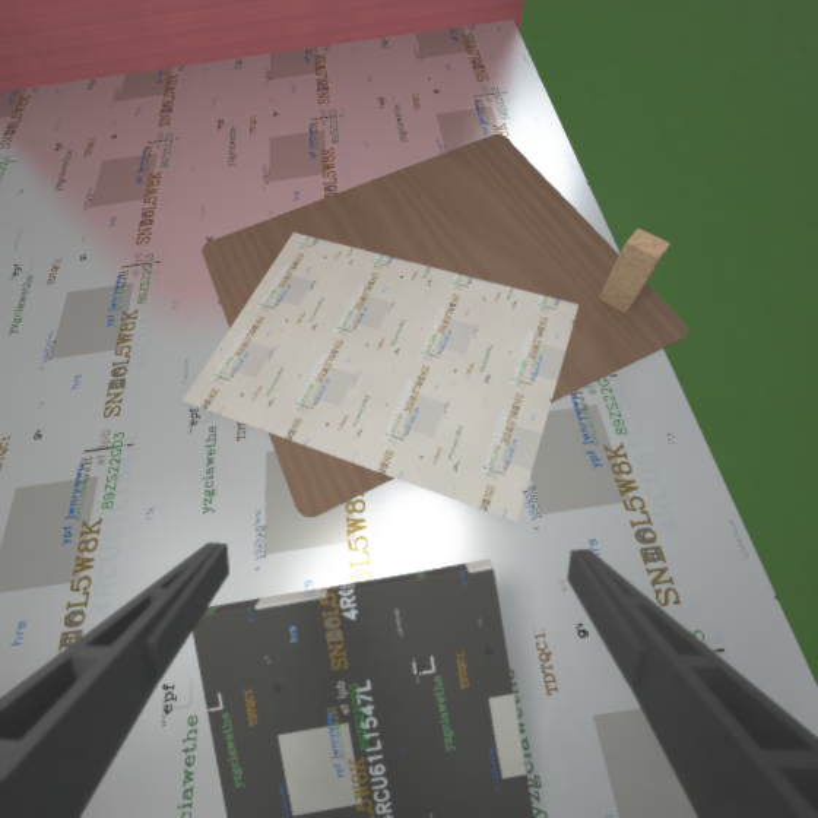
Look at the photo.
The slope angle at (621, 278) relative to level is 90°.
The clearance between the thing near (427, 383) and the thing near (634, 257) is 1.9 centimeters.
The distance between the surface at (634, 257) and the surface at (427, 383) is 19.2 centimeters.
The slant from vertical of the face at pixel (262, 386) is 90°.
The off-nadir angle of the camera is 26°.
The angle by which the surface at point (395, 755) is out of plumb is 62°.
